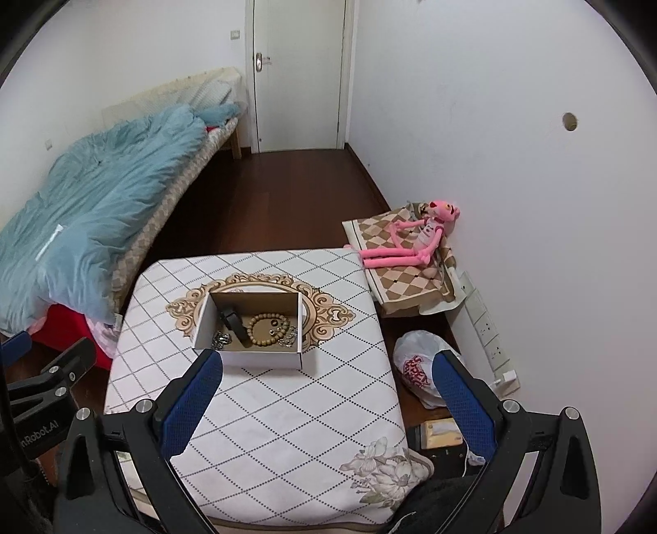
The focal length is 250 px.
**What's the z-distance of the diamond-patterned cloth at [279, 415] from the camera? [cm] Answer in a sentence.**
Along the camera's viewing axis, the diamond-patterned cloth at [279, 415] is 36.5 centimetres out.

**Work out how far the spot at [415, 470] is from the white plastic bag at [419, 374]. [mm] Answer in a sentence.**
A string stretched from the spot at [415, 470] to the white plastic bag at [419, 374] would measure 399 millimetres.

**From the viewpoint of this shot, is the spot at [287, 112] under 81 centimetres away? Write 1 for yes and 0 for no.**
0

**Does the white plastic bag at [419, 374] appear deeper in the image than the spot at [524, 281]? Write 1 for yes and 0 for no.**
1

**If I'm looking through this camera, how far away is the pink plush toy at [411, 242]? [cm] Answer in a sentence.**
The z-distance from the camera to the pink plush toy at [411, 242] is 101.2 centimetres.

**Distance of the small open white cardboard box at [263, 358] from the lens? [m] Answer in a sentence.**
The z-distance from the camera to the small open white cardboard box at [263, 358] is 0.383 metres.

